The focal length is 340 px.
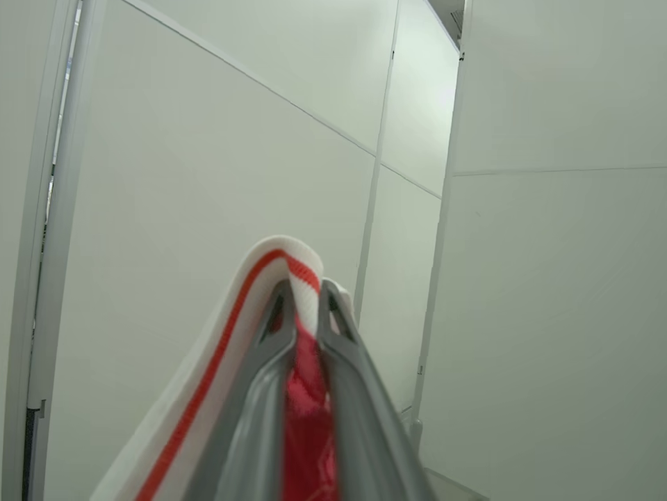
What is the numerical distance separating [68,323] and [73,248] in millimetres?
132

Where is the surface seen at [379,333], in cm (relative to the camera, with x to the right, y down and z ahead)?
(17.6, 32.9, 138.4)

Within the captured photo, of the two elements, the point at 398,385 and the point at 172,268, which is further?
the point at 398,385

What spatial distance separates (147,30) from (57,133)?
0.255m

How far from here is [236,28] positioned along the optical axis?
719 mm

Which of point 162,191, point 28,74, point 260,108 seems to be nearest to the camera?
point 28,74

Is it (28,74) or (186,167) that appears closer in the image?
(28,74)

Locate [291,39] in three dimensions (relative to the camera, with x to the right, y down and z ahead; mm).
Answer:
(-106, -530, 841)

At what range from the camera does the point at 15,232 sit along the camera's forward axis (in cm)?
48.4

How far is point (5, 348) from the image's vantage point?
498 millimetres

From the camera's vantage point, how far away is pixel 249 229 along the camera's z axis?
85.1 centimetres

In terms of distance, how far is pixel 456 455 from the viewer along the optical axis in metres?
1.235

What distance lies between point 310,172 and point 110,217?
1.808ft

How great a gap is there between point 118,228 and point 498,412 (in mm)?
1198

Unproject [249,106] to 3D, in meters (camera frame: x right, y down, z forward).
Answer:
(-0.199, -0.341, 0.797)

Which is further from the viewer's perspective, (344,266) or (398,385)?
(398,385)

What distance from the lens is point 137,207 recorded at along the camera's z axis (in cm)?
62.8

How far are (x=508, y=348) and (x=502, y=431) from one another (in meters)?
0.287

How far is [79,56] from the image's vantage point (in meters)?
0.502

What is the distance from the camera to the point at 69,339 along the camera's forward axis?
0.570 m

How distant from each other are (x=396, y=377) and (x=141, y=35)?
1.440 meters

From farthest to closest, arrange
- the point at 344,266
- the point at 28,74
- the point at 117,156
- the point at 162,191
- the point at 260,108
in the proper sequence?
the point at 344,266
the point at 260,108
the point at 162,191
the point at 117,156
the point at 28,74

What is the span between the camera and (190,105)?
679 mm
